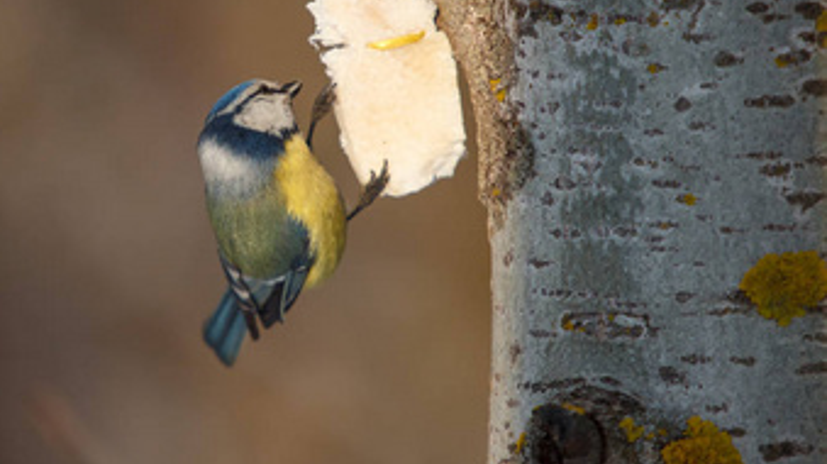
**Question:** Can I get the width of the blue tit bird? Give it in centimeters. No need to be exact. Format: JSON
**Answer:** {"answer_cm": 6}

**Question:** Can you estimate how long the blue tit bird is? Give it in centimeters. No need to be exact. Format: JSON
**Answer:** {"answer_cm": 12}

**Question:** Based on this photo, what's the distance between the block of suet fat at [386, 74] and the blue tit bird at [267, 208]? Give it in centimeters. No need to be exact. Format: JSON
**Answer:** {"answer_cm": 8}

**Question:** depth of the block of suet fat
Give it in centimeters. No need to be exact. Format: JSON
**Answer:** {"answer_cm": 56}

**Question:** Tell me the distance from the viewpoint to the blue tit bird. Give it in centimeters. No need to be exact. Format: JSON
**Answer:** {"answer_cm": 60}

